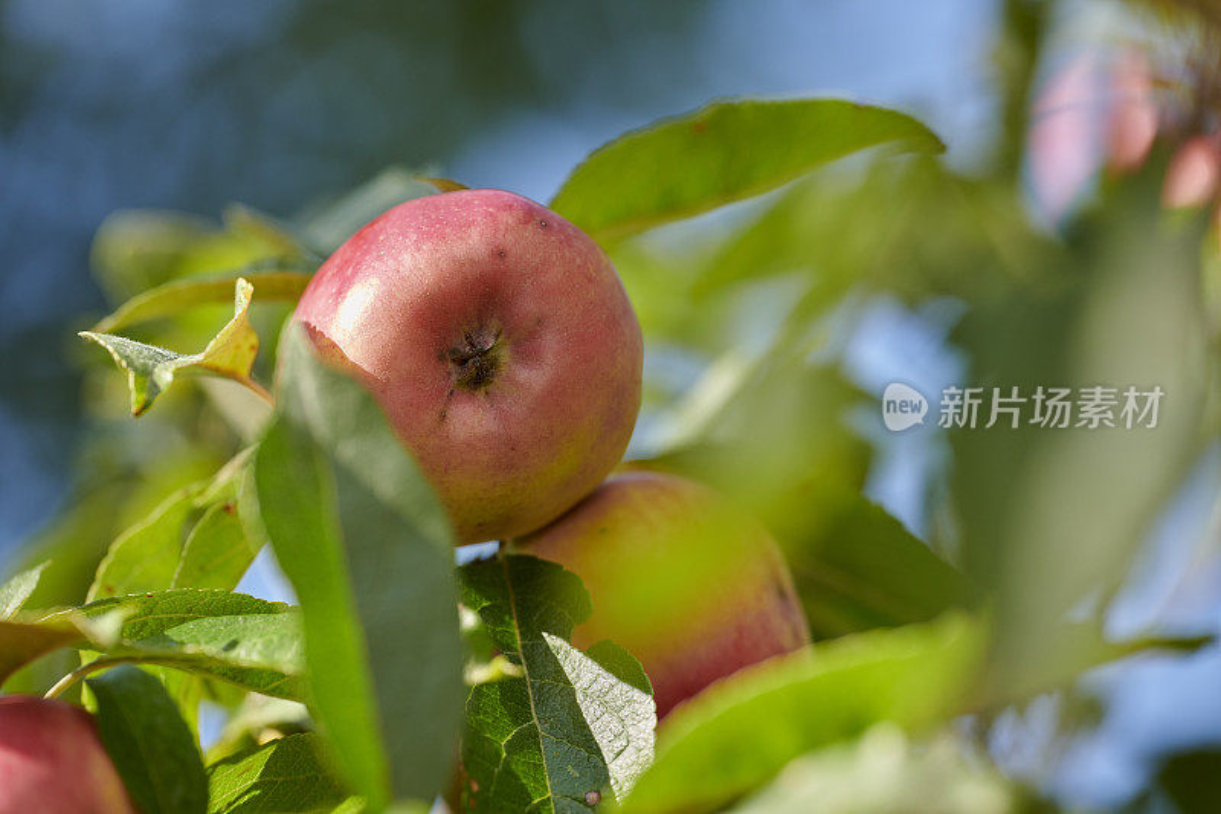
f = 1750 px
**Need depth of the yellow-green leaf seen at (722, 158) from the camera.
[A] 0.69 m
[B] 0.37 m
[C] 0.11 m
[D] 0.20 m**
B

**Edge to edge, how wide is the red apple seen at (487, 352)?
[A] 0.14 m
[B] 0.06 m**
B

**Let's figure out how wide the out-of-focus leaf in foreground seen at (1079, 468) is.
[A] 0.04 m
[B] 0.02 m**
A

